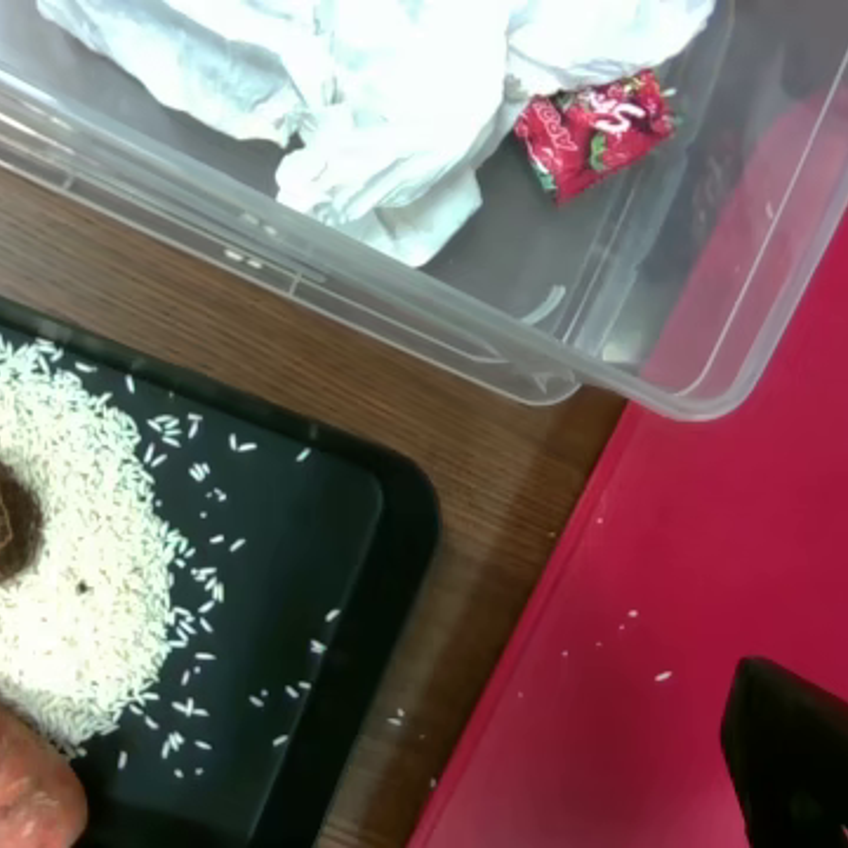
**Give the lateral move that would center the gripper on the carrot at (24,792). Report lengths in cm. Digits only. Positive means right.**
-10.7

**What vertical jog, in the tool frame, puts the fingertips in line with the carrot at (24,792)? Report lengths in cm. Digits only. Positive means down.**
14.1

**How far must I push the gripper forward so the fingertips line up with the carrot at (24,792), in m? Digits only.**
0.096

